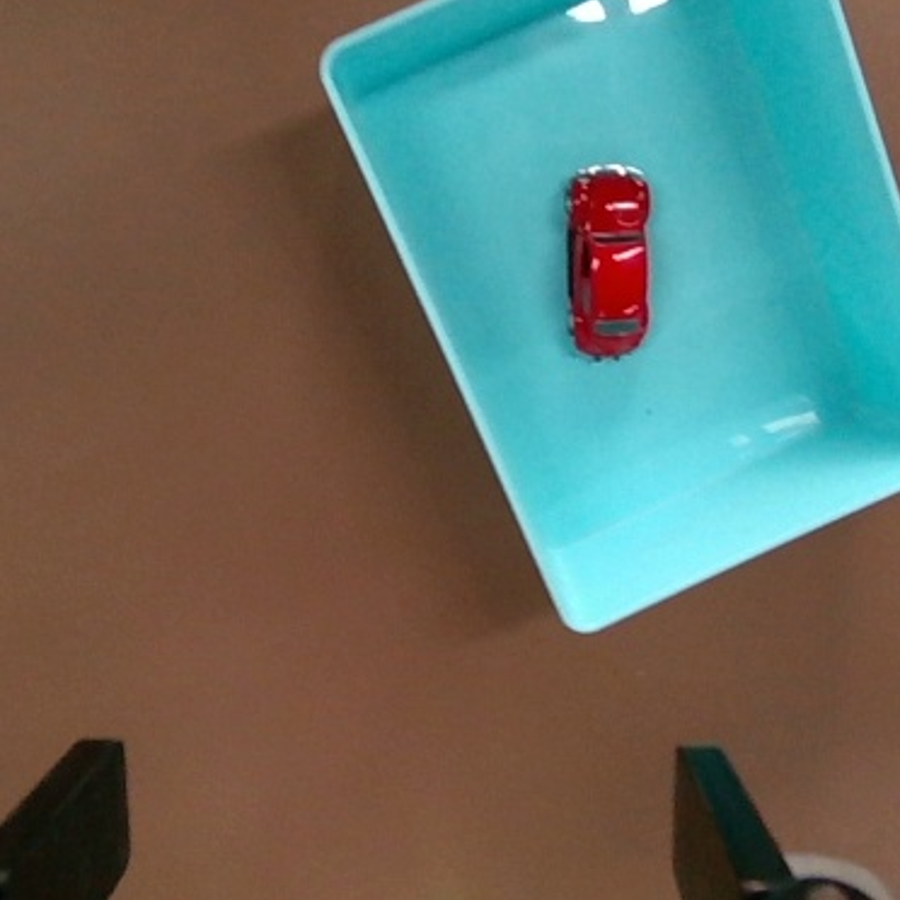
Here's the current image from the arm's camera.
### How far is the blue box at (x=671, y=42) displaced vertically from the end effector's aim, in the end effector frame?
A: down 0.22 m B: up 0.22 m
B

### how far should the hand go to the side and up or down to be in front of the car at (x=613, y=301)
A: right 0.09 m, down 0.09 m B: right 0.09 m, up 0.09 m C: left 0.09 m, up 0.09 m D: left 0.09 m, down 0.09 m
B

### How far should the end effector advance along its axis to be level with the blue box at (x=671, y=42)?
A: 0.19 m B: 0.35 m
B

### How far forward along the gripper's axis does the car at (x=613, y=301) sit relative to the gripper's fingertips?
A: 0.32 m B: 0.15 m
A

### The blue box at (x=671, y=42) is to the right of the end effector, true?
A: Yes B: No
A

